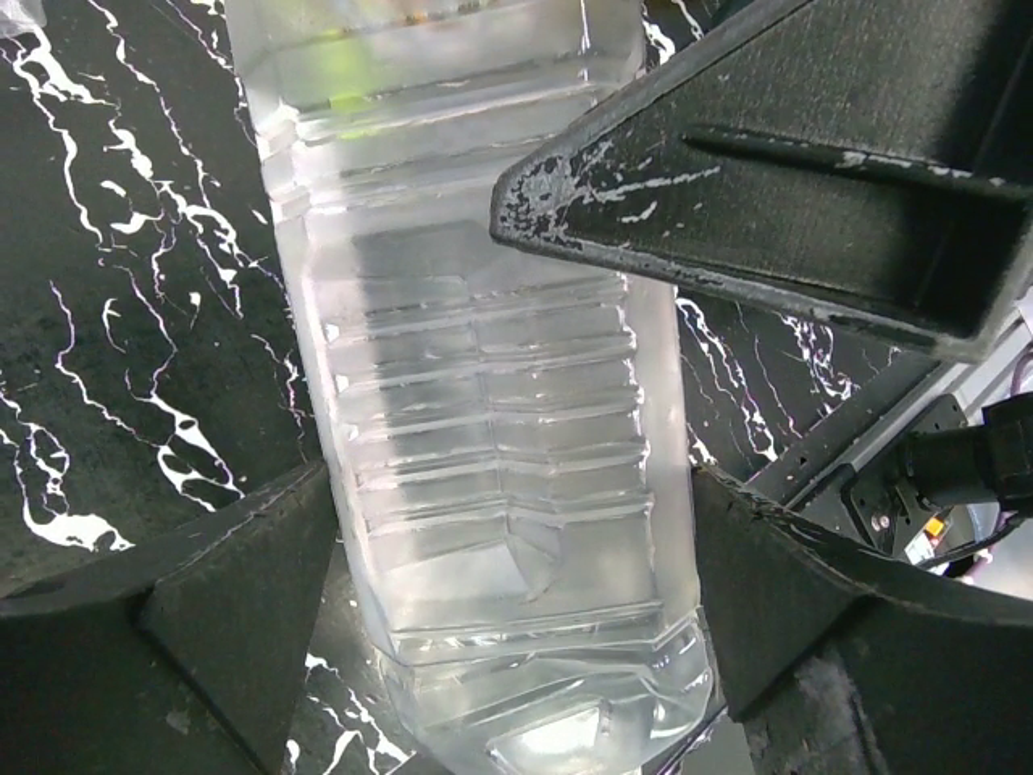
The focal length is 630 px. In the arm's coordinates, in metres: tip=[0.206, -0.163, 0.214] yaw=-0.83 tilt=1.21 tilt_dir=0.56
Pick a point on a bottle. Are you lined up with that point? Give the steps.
Bottle: at (496, 386)
Going straight down, the gripper lands at: (510, 475)
Error right in the picture ≈ -0.016 m
Error up in the picture ≈ 0.012 m
Picture right, in the arm's axes = (cos(yaw), sin(yaw)) = (cos(-0.83), sin(-0.83)) = (0.675, -0.738)
Picture up, in the arm's axes = (-sin(yaw), cos(yaw)) = (0.738, 0.675)
Move = error right × picture right + error up × picture up = -0.016 × (0.675, -0.738) + 0.012 × (0.738, 0.675) = (-0.002, 0.020) m
Goal = tip + move = (0.206, -0.163) + (-0.002, 0.020) = (0.204, -0.143) m
Length of the move = √((-0.002)² + 0.020²) = 0.02010 m
Lined up (within 0.02 m)? 0.02010 ≥ 0.02, so no
